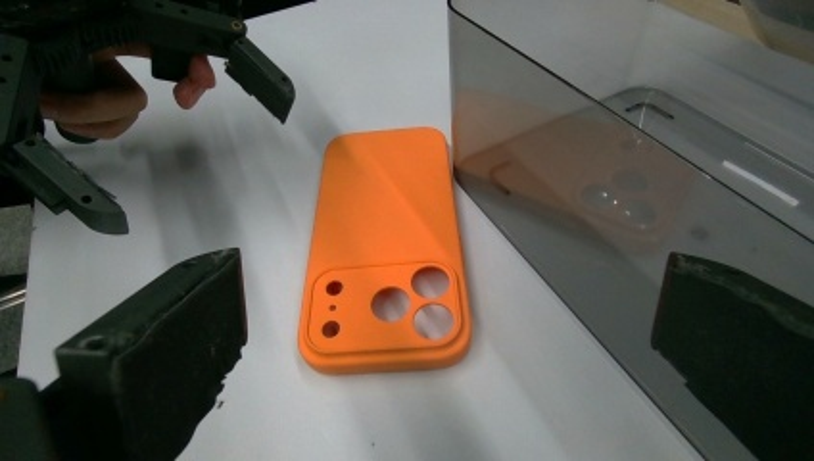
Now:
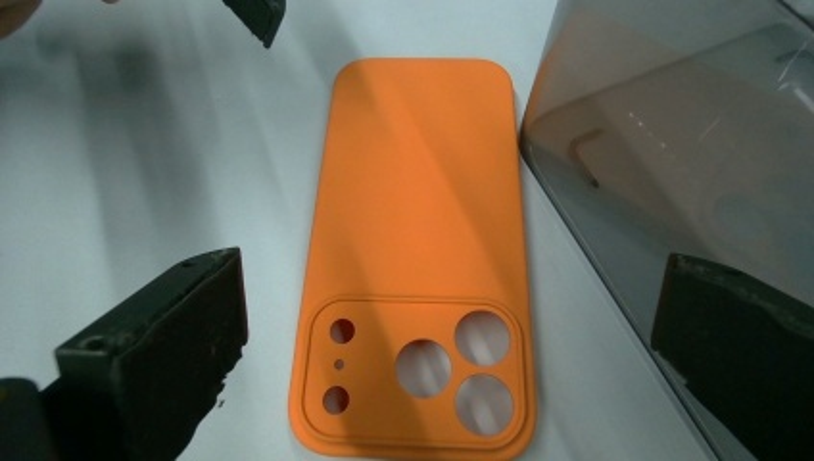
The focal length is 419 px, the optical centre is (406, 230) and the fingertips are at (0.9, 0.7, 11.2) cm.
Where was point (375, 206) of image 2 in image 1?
[354, 215]
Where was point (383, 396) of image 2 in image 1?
[363, 323]
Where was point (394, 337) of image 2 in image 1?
[370, 287]
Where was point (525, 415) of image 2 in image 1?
[461, 323]
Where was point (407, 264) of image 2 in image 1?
[377, 245]
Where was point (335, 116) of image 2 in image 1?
[326, 168]
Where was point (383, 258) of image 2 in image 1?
[360, 244]
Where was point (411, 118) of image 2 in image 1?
[378, 164]
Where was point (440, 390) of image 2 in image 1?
[402, 316]
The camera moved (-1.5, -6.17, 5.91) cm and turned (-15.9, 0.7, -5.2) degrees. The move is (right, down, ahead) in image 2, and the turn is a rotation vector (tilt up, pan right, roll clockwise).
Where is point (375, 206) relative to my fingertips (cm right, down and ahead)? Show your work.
In image 1: (354, 215)
Lens distortion: small
With the camera's turn undone = (354, 215) rotated by (15.9, -0.7, 5.2) degrees = (353, 89)
Shift in y = 89 − 206 = -117 px
Pixels from centre = 89 − 230 = -141 px
Depth = (focal length × move down − pixels from centre × move ahead) ÷ shift = (419 × (-6.17) − (-141) × 5.91) ÷ (-117) = (-2585.23 − (-833.31)) ÷ (-117) = -1751.92 ÷ (-117) = 15.0 cm
Right of the camera = (x − centre x) × depth ÷ focal length = (375 − 406) × 15.0 ÷ 419 = -1.1 cm
Down from the camera = (y − centre y) × depth ÷ focal length = (206 − 230) × 15.0 ÷ 419 = -0.9 cm
From the fingertips = (right, down, depth) − fingertips = (-1.1, -0.9, 15.0) − (0.9, 0.7, 11.2) = (-2.0, -1.6, 3.8) cm
Would the fingertips close on that exact spot? no
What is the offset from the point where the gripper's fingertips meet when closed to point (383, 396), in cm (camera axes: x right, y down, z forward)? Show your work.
In image 1: (363, 323)
Lens distortion: small
With the camera's turn undone = (363, 323) rotated by (15.9, -0.7, 5.2) degrees = (356, 201)
Shift in y = 201 − 396 = -195 px
Pixels from centre = 201 − 230 = -29 px
Depth = (focal length × move down − pixels from centre × move ahead) ÷ shift = (419 × (-6.17) − (-29) × 5.91) ÷ (-195) = (-2585.23 − (-171.39)) ÷ (-195) = -2413.84 ÷ (-195) = 12.4 cm
Right of the camera = (x − centre x) × depth ÷ focal length = (383 − 406) × 12.4 ÷ 419 = -0.7 cm
Down from the camera = (y − centre y) × depth ÷ focal length = (396 − 230) × 12.4 ÷ 419 = 4.9 cm
From the fingertips = (right, down, depth) − fingertips = (-0.7, 4.9, 12.4) − (0.9, 0.7, 11.2) = (-1.6, 4.2, 1.2) cm
Would the fingertips close on that exact spot? no
